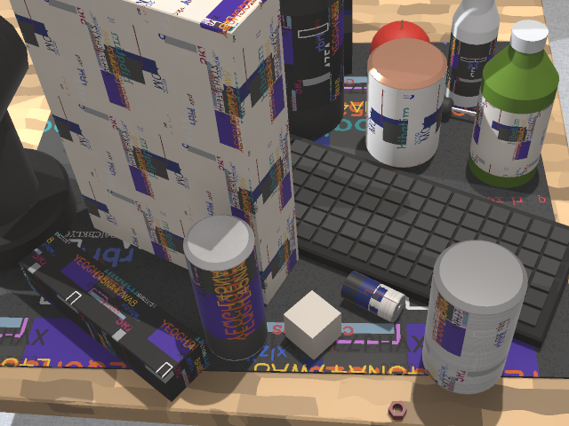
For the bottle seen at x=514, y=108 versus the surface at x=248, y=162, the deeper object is the bottle seen at x=514, y=108.
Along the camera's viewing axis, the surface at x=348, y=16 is 84.9 cm out.
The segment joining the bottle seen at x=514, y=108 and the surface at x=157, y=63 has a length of 33.1 cm.
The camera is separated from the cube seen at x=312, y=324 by 65.3 cm.
